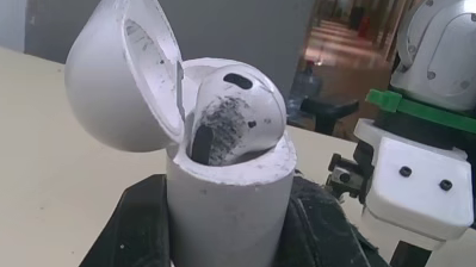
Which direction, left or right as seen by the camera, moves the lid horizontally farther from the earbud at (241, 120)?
left

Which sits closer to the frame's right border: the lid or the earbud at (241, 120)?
the earbud

